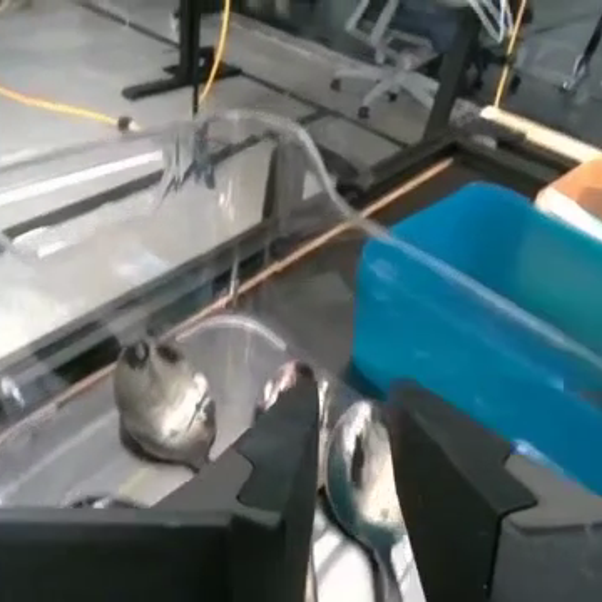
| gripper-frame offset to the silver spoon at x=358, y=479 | Right 1.2 cm, down 7.6 cm and forward 7.4 cm. |
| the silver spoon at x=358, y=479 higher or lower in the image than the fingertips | Lower. |
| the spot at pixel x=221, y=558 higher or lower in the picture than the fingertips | Lower. |
